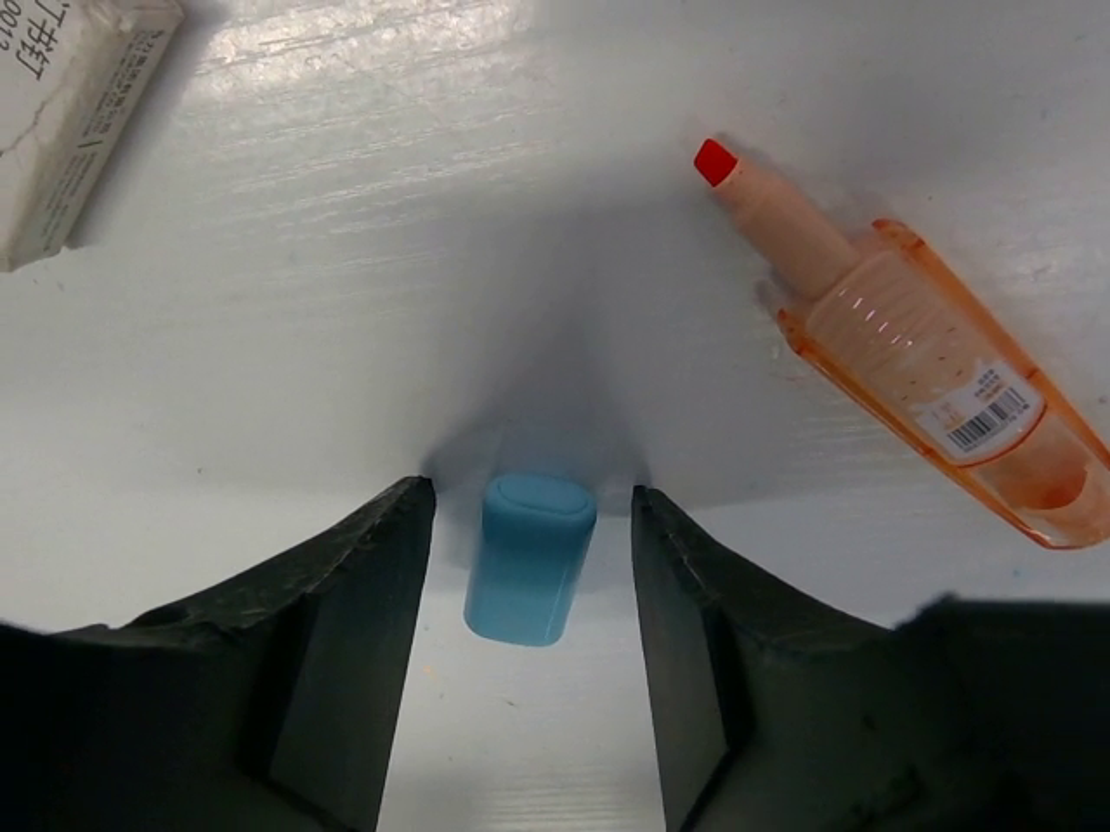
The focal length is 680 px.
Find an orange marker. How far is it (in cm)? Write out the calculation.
Position in the image: (880, 316)
Edges: (857, 400), (956, 279)
Size in the image = √((956 − 857)² + (400 − 279)²) = 156 px
True size ≈ 2.5 cm
Distance = focal length × true size / size in the image = 680 × 2.5 / 156 = 10.9 cm
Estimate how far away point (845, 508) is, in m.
0.148
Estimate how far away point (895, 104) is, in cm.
10.6
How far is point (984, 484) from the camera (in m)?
0.129
